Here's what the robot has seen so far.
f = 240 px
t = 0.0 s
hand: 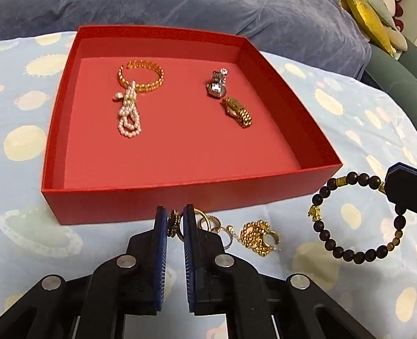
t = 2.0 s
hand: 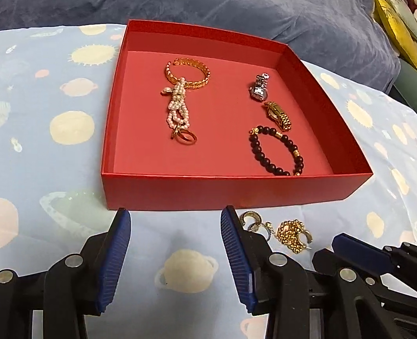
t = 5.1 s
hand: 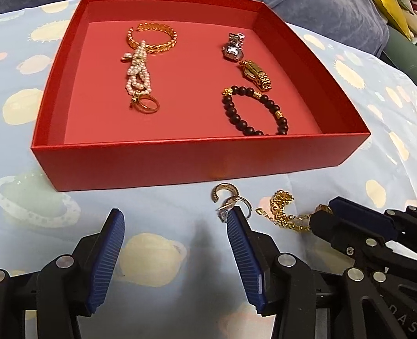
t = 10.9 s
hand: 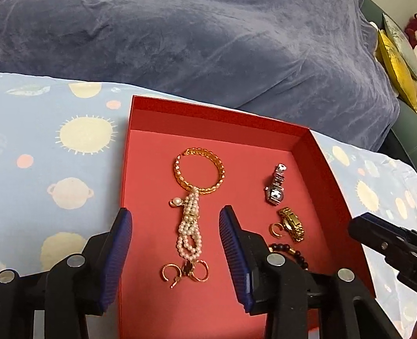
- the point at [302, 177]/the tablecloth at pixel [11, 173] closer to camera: the tablecloth at pixel [11, 173]
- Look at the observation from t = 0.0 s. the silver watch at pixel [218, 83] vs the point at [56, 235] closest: the point at [56, 235]
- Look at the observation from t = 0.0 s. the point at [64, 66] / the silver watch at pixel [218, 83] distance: 0.20 m
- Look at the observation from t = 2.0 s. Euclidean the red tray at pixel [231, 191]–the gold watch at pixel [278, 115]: 0.15 m
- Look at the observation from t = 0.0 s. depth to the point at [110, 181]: 0.18 m
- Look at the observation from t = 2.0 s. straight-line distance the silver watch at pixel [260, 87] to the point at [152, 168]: 0.19 m
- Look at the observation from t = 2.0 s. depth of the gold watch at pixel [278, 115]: 0.27 m
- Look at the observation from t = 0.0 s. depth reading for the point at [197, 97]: 0.28 m
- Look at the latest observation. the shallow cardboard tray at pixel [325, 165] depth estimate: 0.29 m
